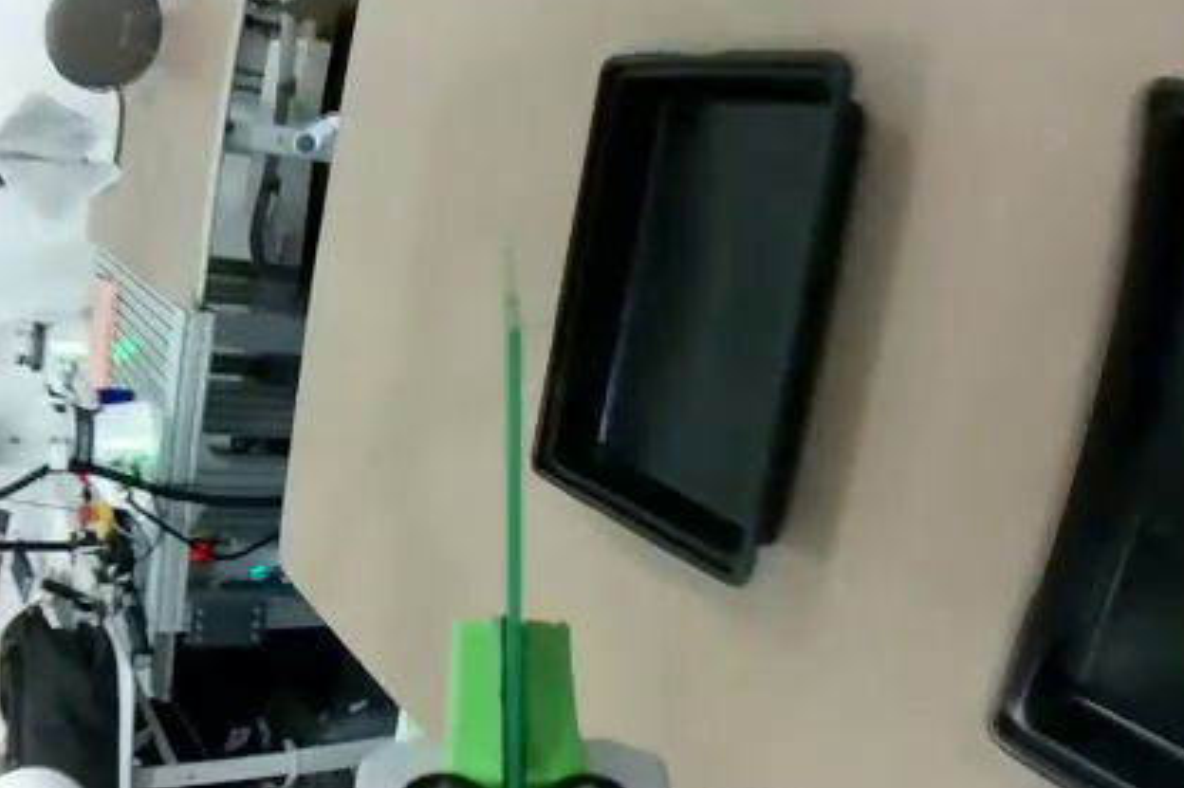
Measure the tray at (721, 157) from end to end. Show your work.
True size ≈ 19.0 cm
Edges: (649, 539), (741, 56)
Apparent size = √((741 - 649)² + (539 - 56)²) = 492 px
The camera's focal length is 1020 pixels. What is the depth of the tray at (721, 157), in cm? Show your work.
Distance from the camera = focal length · true size / apparent size = 1020 · 19.0 / 492 = 39.4 cm
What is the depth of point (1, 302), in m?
2.60
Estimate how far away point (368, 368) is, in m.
0.69
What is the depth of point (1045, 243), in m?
0.28
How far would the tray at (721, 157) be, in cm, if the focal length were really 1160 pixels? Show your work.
Distance from the camera = focal length · true size / apparent size = 1160 · 19.0 / 492 = 44.8 cm
